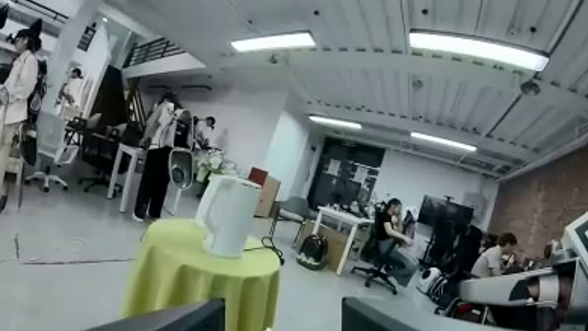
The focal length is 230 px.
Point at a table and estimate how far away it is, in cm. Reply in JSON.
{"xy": [200, 277], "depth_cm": 57.7}
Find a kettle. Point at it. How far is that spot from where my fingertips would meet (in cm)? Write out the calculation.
Where the fingertips would meet: at (299, 299), depth ≈ 11.0 cm
Kettle: at (229, 215), depth ≈ 68.5 cm
Forward = object depth − fingertip depth = 68.5 − 11.0 = 57.5 cm
Right of the fingertips ≈ -17.6 cm
Down from the fingertips ≈ 1.0 cm
Distance = √(forward² + right² + down²) = √(57.5² + (-17.6)² + 1.0²) = 60.1 cm
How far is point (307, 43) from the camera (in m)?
2.13
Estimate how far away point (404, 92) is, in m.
3.12
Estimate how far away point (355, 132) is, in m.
4.85
